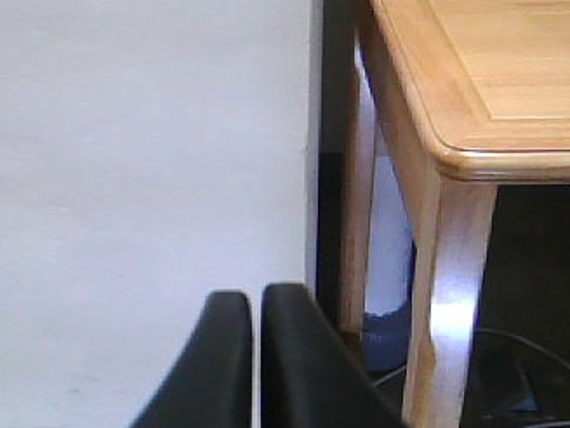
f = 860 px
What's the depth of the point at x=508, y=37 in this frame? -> 0.682 m
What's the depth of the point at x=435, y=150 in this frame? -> 0.554 m
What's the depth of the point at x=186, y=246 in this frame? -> 0.930 m
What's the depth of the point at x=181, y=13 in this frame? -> 0.779 m
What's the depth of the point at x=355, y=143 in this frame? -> 1.093 m
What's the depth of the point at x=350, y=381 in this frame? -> 0.093 m
